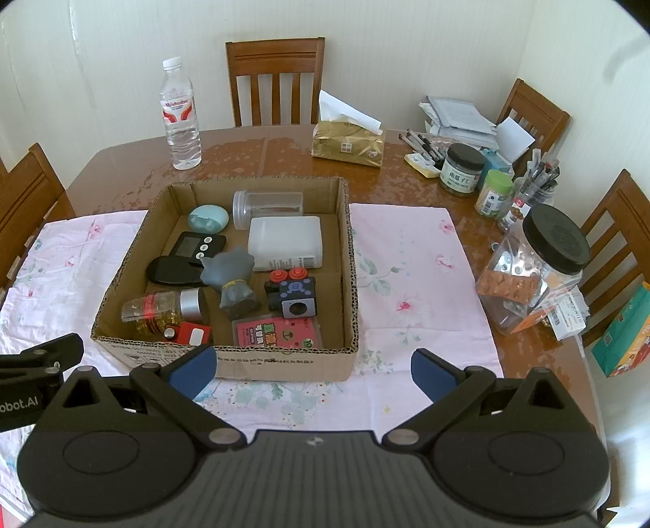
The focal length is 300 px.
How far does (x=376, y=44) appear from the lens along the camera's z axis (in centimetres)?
93.8

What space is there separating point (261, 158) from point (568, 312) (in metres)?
0.578

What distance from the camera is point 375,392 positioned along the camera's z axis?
0.944ft

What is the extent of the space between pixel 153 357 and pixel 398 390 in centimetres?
24.5

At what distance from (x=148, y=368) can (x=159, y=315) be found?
0.207 m

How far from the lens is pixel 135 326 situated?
28.9cm

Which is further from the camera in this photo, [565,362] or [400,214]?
[400,214]

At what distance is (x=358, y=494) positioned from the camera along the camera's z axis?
0.132ft

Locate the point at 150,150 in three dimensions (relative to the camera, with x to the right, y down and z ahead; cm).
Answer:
(-38.0, -29.4, 57.3)

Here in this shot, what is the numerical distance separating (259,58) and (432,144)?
2.658ft

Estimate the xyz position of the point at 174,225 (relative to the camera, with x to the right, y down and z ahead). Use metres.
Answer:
(-0.208, -0.079, 0.405)

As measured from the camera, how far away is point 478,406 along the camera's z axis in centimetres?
7.1

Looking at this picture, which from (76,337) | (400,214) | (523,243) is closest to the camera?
(76,337)

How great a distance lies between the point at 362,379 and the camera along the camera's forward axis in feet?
0.971

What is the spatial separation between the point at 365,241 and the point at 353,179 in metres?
0.152

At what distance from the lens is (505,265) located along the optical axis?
33.8 centimetres

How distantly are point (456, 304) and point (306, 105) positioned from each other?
109.3 cm

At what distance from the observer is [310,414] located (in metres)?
0.273

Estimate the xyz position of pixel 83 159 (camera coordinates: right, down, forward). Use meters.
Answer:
(-1.278, -0.652, 1.192)

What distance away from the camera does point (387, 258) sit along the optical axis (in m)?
0.396

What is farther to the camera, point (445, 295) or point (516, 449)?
point (445, 295)

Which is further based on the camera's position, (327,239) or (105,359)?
(327,239)

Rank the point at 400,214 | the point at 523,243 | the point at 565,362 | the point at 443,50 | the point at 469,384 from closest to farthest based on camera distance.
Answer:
1. the point at 469,384
2. the point at 523,243
3. the point at 565,362
4. the point at 400,214
5. the point at 443,50
